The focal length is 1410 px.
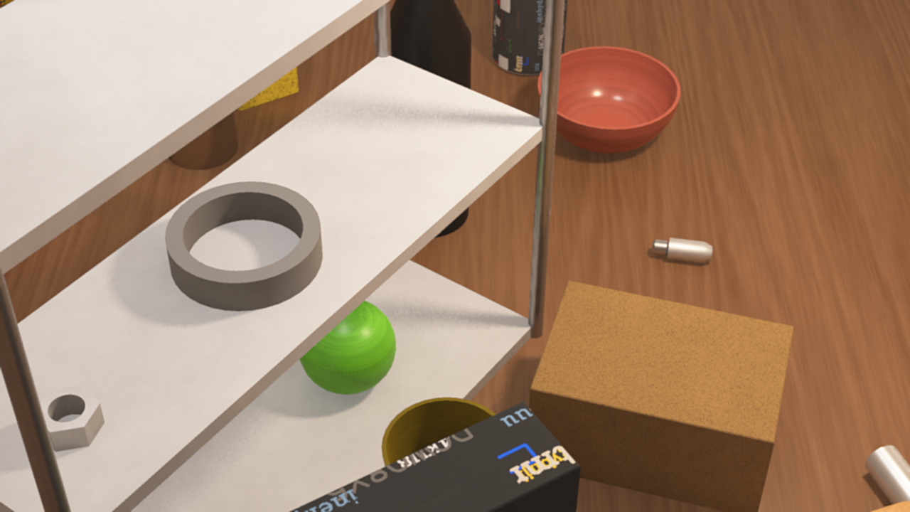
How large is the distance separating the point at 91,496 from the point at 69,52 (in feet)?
0.78

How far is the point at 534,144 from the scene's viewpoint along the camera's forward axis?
3.334ft

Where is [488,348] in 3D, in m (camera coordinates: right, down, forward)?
(0.027, 0.074, 1.135)

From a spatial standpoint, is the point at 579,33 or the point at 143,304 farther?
the point at 579,33

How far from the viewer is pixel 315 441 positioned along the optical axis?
3.482 ft

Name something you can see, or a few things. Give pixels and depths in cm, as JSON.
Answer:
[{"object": "plug", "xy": [683, 249], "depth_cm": 121.8}]

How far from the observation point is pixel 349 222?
937 millimetres

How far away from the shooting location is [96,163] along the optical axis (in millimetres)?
655

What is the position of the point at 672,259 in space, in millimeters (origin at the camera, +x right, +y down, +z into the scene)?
(190, 3, 1232)

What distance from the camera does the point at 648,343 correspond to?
1037 millimetres

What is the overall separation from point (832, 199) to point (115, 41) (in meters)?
0.77

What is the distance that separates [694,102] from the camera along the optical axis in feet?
4.61

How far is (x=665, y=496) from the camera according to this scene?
3.402ft

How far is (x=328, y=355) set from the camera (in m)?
1.05

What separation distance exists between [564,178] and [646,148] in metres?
0.09

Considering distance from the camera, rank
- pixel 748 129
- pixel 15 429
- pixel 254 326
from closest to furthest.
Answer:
pixel 15 429 → pixel 254 326 → pixel 748 129

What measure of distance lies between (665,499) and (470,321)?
8.82 inches

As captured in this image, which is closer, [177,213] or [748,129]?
[177,213]
